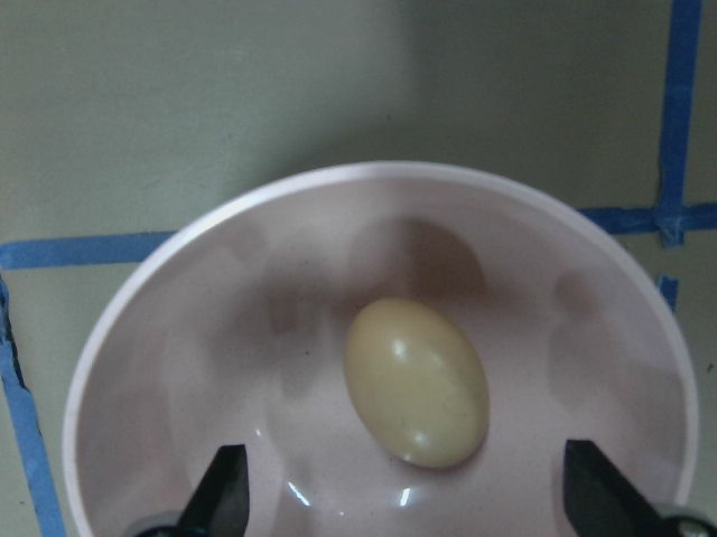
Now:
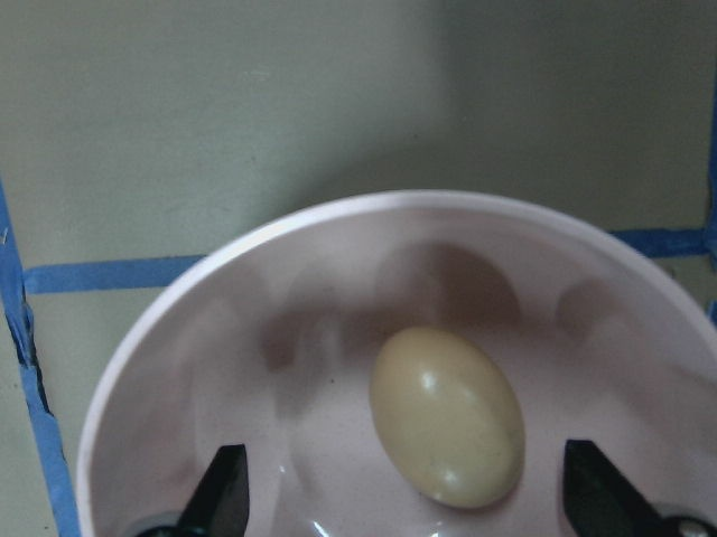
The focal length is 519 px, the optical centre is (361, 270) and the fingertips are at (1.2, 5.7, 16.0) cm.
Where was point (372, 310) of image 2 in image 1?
[346, 284]
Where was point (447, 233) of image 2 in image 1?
[418, 206]
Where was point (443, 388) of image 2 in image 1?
[413, 354]
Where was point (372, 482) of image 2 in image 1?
[346, 449]
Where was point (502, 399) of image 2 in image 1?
[468, 364]
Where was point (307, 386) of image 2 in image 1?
[284, 358]
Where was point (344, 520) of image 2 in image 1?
[319, 486]
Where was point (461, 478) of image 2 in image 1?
[429, 438]
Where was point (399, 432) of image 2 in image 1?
[372, 397]
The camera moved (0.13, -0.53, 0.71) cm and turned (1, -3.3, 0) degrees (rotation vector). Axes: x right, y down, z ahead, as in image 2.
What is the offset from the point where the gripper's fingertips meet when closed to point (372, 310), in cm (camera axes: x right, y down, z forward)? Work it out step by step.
Match in image 1: (346, 284)
Lens distortion: small
Corrected for the turn = (346, 284) rotated by (-1, 3.3, 0) degrees = (376, 293)
Shift in y = 293 − 310 = -17 px
Pixels from centre = 293 − 270 = 23 px
Depth = (focal length × move down − pixels from centre × move ahead) ÷ shift = (519 × (-0.53) − 23 × 0.71) ÷ (-17) = (-275.07 − 16.33) ÷ (-17) = -291.4 ÷ (-17) = 17.1 cm
Right of the camera = (x − centre x) × depth ÷ focal length = (372 − 361) × 17.1 ÷ 519 = 0.4 cm
Down from the camera = (y − centre y) × depth ÷ focal length = (310 − 270) × 17.1 ÷ 519 = 1.3 cm
From the fingertips = (right, down, depth) − fingertips = (0.4, 1.3, 17.1) − (1.2, 5.7, 16.0) = (-0.8, -4.4, 1.1) cm
If I closed now, would that point be between the fingertips? no
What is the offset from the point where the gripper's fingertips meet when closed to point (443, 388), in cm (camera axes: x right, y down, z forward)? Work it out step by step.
Match in image 1: (413, 354)
Lens distortion: small
Corrected for the turn = (413, 354) rotated by (-1, 3.3, 0) degrees = (444, 364)
Shift in y = 364 − 388 = -24 px
Pixels from centre = 364 − 270 = 94 px
Depth = (focal length × move down − pixels from centre × move ahead) ÷ shift = (519 × (-0.53) − 94 × 0.71) ÷ (-24) = (-275.07 − 66.74) ÷ (-24) = -341.81 ÷ (-24) = 14.2 cm
Right of the camera = (x − centre x) × depth ÷ focal length = (443 − 361) × 14.2 ÷ 519 = 2.2 cm
Down from the camera = (y − centre y) × depth ÷ focal length = (388 − 270) × 14.2 ÷ 519 = 3.2 cm
From the fingertips = (right, down, depth) − fingertips = (2.2, 3.2, 14.2) − (1.2, 5.7, 16.0) = (1.0, -2.5, -1.8) cm
If I closed now, would that point be between the fingertips? no
